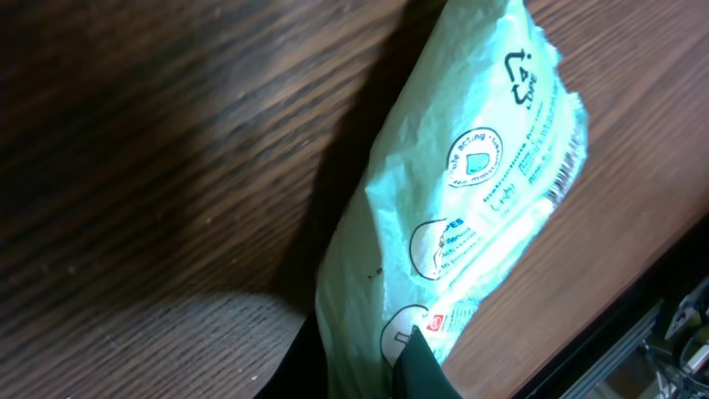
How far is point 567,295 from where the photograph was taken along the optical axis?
218 mm

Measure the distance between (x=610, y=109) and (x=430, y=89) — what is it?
0.118 meters

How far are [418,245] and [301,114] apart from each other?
1.47 inches

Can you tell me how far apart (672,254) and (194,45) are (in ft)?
1.204

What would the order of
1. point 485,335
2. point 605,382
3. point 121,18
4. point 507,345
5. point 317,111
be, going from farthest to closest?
point 605,382 > point 507,345 > point 485,335 > point 317,111 > point 121,18

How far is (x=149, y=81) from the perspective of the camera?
0.062 meters

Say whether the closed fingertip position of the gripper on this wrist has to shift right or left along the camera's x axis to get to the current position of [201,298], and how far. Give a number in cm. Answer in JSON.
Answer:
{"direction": "left", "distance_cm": 3.7}

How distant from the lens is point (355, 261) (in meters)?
0.068

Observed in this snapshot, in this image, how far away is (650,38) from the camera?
13.3cm

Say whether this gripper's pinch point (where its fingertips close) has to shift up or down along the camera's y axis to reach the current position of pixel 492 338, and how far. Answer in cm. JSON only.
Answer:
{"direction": "down", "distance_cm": 4.0}

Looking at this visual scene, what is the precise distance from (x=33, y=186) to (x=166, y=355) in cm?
5.2

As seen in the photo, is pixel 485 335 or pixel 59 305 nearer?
pixel 59 305

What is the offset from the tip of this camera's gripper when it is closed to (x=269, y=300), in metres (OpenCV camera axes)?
(-0.023, -0.006, 0.004)

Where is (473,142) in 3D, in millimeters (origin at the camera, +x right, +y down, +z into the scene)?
(22, -11, 67)

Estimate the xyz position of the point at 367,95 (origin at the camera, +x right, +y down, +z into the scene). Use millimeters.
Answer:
(3, -24, 84)

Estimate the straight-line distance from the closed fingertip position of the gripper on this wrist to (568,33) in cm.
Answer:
10.9

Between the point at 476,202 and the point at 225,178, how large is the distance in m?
0.052

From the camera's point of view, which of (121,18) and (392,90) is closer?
(121,18)

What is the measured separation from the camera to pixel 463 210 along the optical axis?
7.0 cm

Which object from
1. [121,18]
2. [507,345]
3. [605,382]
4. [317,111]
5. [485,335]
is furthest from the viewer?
[605,382]

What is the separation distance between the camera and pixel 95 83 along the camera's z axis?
58 millimetres

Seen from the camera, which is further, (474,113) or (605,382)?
(605,382)

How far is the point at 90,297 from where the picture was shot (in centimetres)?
7.4

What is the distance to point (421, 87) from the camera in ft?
0.225

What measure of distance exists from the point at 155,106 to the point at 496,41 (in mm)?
62

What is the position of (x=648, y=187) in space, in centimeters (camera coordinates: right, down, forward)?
(16.7, -0.7, 20.3)

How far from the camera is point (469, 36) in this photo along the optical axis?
0.215ft
